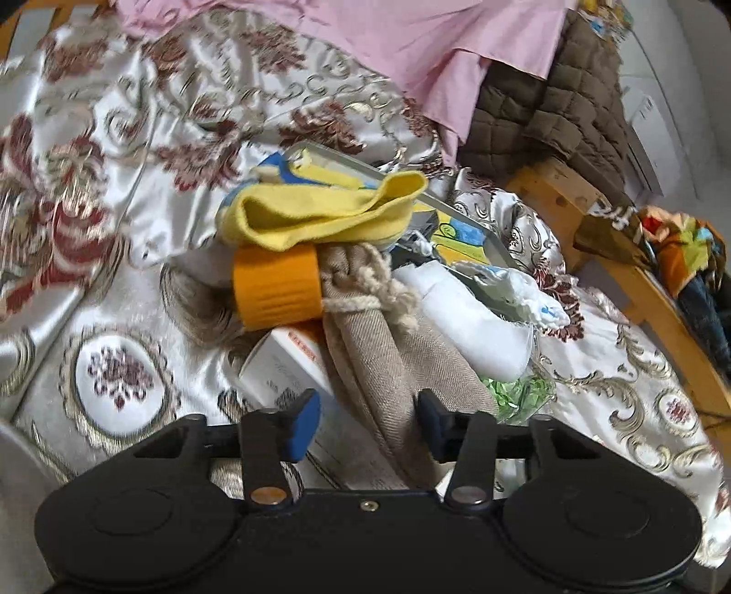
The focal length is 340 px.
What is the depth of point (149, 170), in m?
0.236
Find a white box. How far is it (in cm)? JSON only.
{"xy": [292, 365], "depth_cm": 17.1}
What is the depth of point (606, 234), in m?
0.556
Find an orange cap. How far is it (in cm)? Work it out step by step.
Pixel: (273, 287)
Edge pixels: (233, 289), (320, 281)
Size in the image = √((320 − 233)² + (289 − 281)²) = 87 px
Real size ≈ 4.1 cm
Depth = focal length × real size / size in the image = 340 × 4.1 / 87 = 16.0 cm
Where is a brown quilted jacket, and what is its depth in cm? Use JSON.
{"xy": [548, 114], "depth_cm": 65.1}
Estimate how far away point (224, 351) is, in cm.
19.4
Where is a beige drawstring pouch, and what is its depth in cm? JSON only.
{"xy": [389, 365], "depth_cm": 15.7}
